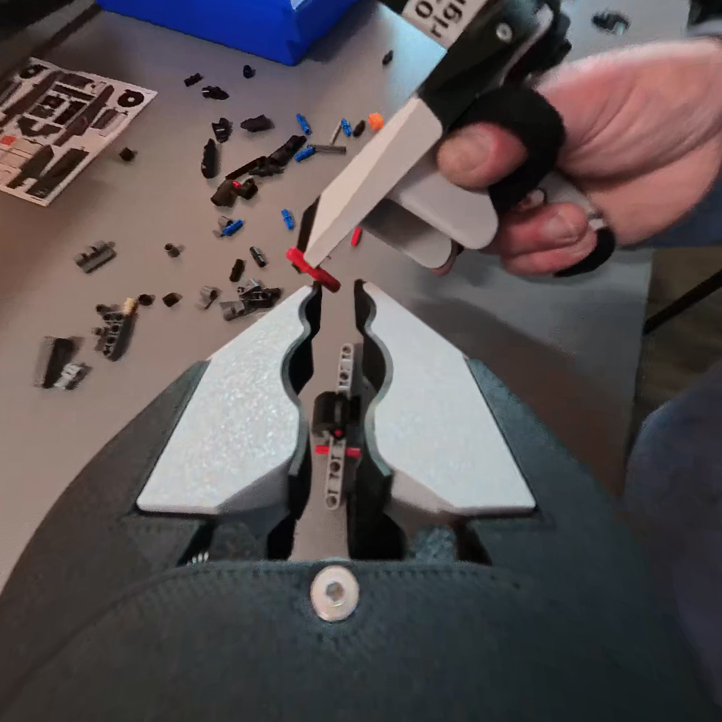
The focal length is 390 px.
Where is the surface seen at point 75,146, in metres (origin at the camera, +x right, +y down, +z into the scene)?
(-0.248, -0.186, 0.302)

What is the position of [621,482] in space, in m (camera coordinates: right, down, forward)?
(0.130, 0.059, 0.213)

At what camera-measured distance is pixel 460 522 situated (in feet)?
0.215

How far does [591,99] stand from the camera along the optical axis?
0.462 ft

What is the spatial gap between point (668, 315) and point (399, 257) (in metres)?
1.012

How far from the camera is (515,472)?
0.072 meters

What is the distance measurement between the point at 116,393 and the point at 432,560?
22.9 centimetres

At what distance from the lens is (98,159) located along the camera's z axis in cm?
29.6

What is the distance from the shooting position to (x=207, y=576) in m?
0.053

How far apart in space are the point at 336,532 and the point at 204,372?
5.57 inches

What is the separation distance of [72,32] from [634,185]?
54.9cm

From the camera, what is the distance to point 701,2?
1329 mm

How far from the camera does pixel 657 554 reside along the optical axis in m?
0.183

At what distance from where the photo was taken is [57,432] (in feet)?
0.712

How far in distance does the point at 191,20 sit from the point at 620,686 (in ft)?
1.674

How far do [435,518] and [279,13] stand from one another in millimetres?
396

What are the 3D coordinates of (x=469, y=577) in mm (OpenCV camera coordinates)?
(14, 28, 55)

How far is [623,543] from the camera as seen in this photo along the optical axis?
0.064 metres
